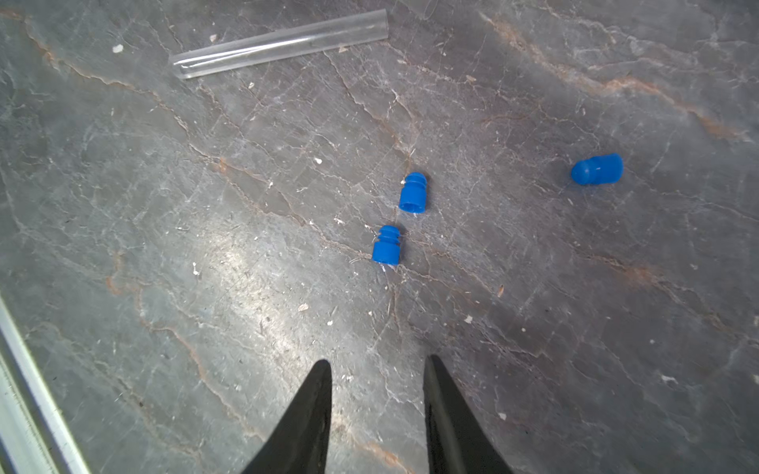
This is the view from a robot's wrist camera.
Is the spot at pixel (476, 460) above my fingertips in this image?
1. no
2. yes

1. no

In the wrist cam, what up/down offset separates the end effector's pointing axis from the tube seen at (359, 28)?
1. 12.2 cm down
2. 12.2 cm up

2. 12.2 cm up

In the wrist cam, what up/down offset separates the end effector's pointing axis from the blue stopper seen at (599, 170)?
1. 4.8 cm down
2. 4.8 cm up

2. 4.8 cm up

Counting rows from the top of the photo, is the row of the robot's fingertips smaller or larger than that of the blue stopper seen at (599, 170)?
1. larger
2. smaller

1. larger

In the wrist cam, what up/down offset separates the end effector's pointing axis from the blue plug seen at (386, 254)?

0.7 cm up.

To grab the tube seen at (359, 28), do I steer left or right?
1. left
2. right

1. left

